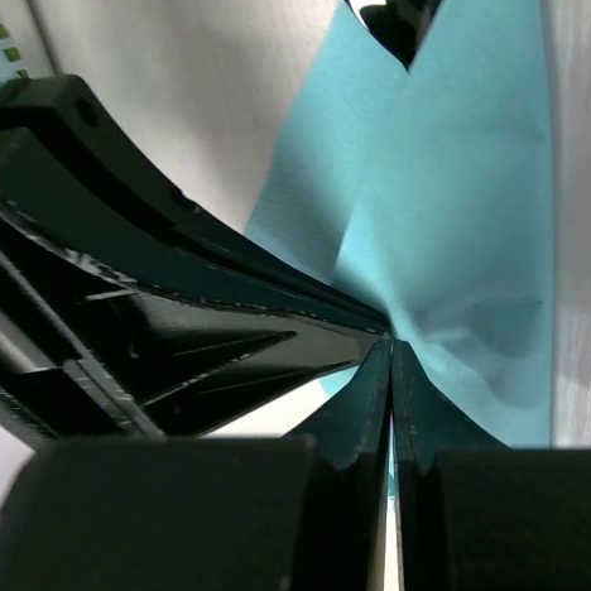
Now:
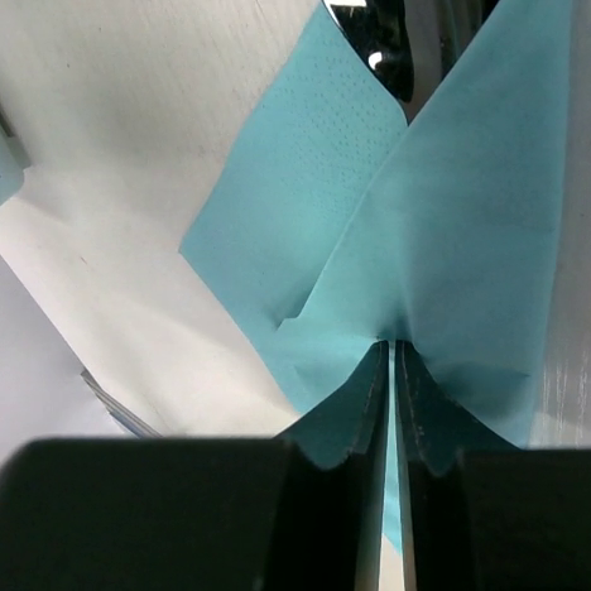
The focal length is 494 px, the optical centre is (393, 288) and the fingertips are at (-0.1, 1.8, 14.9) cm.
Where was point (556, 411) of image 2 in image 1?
[571, 370]
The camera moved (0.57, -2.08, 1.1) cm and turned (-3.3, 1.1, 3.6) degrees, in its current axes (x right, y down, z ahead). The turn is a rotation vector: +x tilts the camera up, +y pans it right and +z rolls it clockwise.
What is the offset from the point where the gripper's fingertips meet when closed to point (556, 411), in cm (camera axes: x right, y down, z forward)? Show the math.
Same point in image 1: (571, 370)
Lens distortion: small
Corrected for the turn = (571, 370) rotated by (3.3, -1.1, -3.6) degrees = (563, 330)
Shift in y = 330 - 411 = -81 px
Pixels from centre = 330 - 288 = 42 px
Depth = (focal length * move down - pixels from centre * move ahead) / shift = (494 * (-2.08) - 42 * 1.1) / (-81) = (-1027.52 - 46.2) / (-81) = -1073.72 / (-81) = 13.3 cm
Right of the camera = (x - centre x) * depth / focal length = (556 - 393) * 13.3 / 494 = 4.4 cm
Down from the camera = (y - centre y) * depth / focal length = (411 - 288) * 13.3 / 494 = 3.3 cm
Offset = (right, down, depth) - fingertips = (4.4, 3.3, 13.3) - (-0.1, 1.8, 14.9) = (4.5, 1.5, -1.6) cm
Between the fingers? maybe
